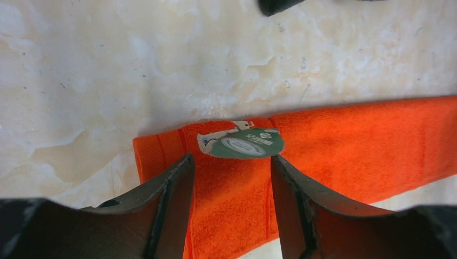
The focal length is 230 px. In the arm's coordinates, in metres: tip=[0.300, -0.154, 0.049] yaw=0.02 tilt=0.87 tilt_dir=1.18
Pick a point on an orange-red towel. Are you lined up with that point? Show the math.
Orange-red towel: at (375, 149)
Spot straight below the gripper: (221, 154)
Offset right in the picture: about 0.185 m
Offset up in the picture: about -0.012 m, after correcting for the viewing angle (in raw pixels, the point is above the landing spot)
Picture right, in the arm's axes = (cos(yaw), sin(yaw)) = (cos(0.02), sin(0.02)) = (1.000, 0.020)
Picture up, in the arm's axes = (-sin(yaw), cos(yaw)) = (-0.020, 1.000)
Move = offset right * picture right + offset up * picture up = 0.185 * (1.000, 0.020) + (-0.012) * (-0.020, 1.000) = (0.185, -0.008) m
New position = tip + move = (0.300, -0.154) + (0.185, -0.008) = (0.485, -0.162) m
Length of the move = sqrt(0.185^2 + (-0.008)^2) = 0.185 m
Lined up (within 0.02 m)? 0.185 >= 0.02, so no
